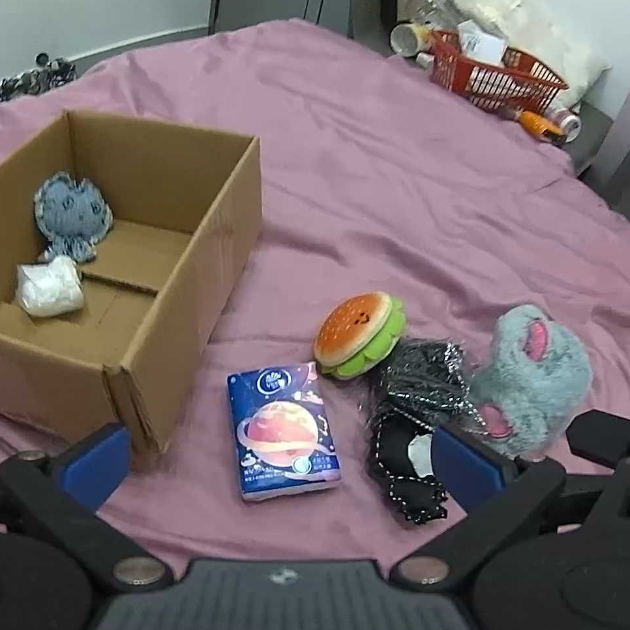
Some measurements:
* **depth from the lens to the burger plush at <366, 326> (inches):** 11
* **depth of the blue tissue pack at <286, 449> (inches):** 10
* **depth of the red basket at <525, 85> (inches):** 23
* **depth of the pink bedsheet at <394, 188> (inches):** 17
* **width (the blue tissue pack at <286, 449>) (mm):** 49
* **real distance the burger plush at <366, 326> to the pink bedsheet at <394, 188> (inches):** 8
